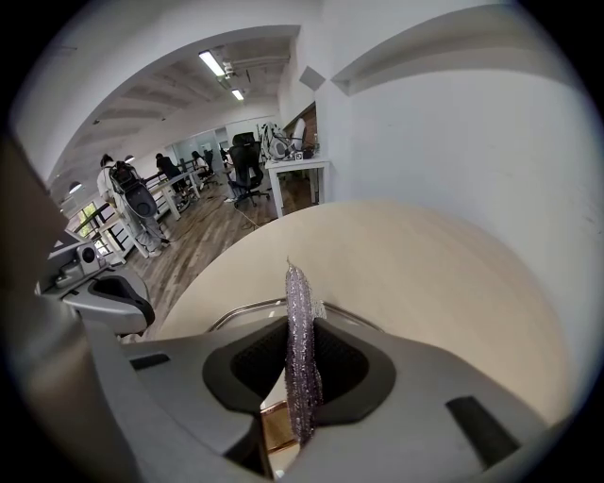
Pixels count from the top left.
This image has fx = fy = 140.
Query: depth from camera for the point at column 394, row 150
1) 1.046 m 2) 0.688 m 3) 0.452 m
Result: 2
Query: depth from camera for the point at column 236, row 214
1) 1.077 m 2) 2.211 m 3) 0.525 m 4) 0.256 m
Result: 2
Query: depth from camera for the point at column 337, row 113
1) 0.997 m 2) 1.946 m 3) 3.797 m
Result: 1
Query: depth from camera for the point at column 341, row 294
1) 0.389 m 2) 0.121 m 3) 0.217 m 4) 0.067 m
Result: 3
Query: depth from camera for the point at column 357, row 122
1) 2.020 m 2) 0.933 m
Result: 2
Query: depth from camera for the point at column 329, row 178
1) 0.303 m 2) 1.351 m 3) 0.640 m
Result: 2
